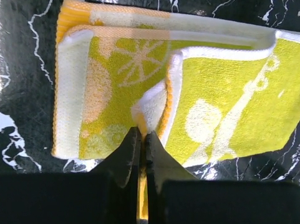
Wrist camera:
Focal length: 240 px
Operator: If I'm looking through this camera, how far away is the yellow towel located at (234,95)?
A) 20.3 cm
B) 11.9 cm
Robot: A) 20.3 cm
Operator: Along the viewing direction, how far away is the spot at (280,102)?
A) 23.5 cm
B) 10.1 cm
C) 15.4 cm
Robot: A) 23.5 cm
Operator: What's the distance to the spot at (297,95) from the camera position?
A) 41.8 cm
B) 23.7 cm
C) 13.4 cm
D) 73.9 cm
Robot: B) 23.7 cm
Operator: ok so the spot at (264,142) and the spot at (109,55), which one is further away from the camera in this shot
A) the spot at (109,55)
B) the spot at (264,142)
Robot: B) the spot at (264,142)
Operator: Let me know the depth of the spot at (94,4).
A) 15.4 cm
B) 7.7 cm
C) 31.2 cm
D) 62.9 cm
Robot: A) 15.4 cm
